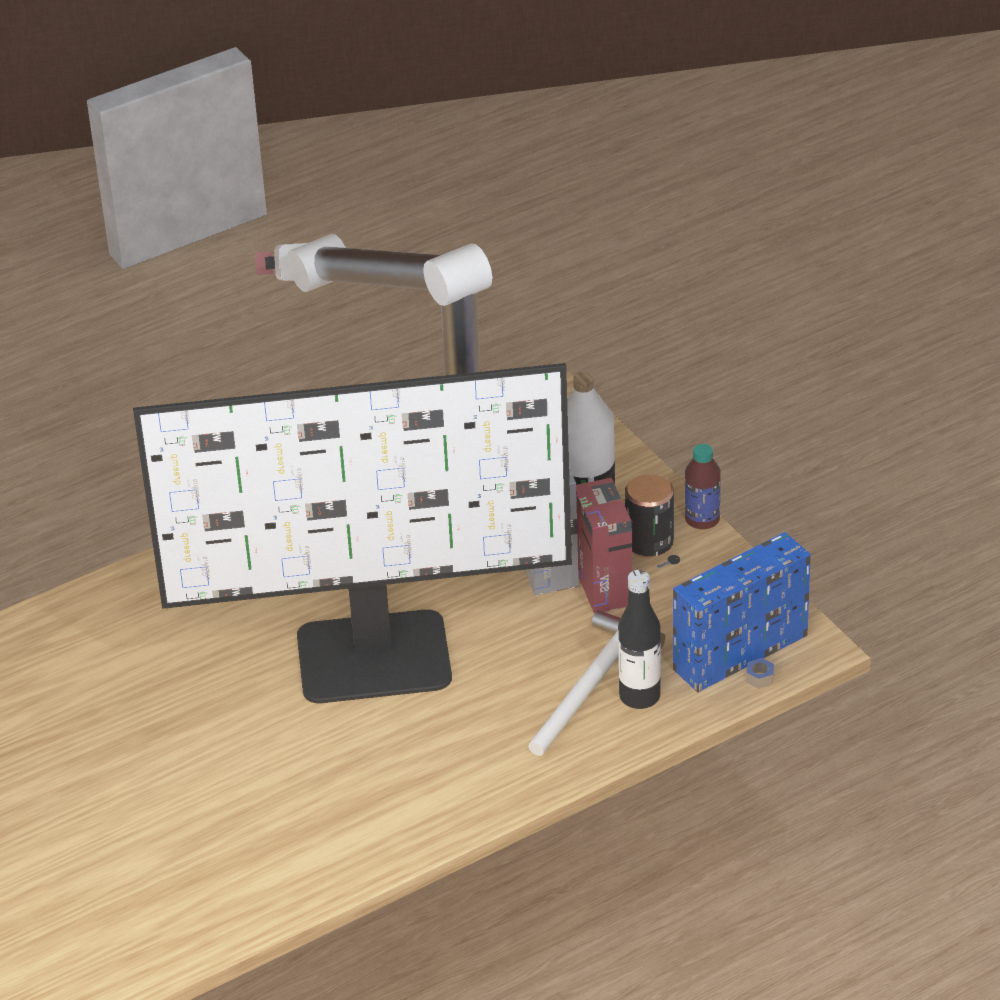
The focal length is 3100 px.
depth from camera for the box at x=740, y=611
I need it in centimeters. approximately 446 cm
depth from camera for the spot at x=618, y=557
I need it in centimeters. approximately 458 cm
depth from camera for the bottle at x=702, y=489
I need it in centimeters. approximately 472 cm
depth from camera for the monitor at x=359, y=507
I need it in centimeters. approximately 439 cm
